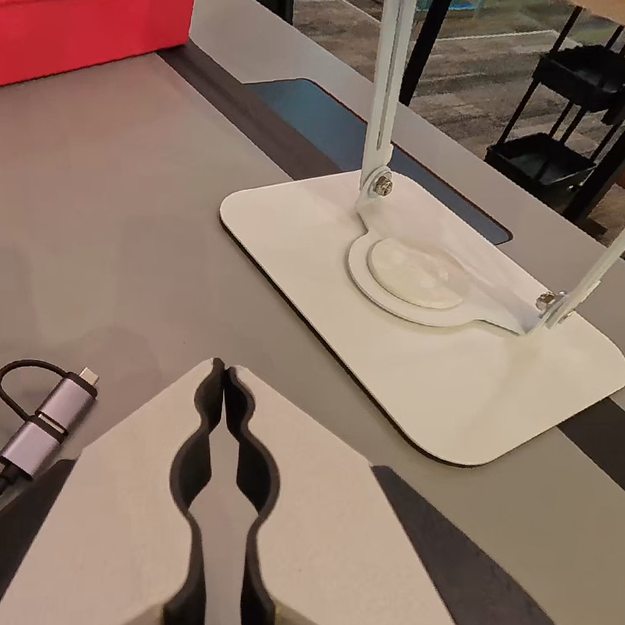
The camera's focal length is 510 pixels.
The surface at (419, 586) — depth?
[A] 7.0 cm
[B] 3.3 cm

[A]

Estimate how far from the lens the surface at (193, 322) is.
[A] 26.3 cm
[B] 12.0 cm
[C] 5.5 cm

[A]

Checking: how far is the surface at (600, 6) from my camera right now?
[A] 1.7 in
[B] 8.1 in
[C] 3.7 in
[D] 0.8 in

[B]

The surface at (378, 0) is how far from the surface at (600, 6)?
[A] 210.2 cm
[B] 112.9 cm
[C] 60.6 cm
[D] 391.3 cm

[D]

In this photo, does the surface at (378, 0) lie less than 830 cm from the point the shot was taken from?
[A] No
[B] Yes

[B]

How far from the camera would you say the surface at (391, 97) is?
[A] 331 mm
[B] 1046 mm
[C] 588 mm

[A]

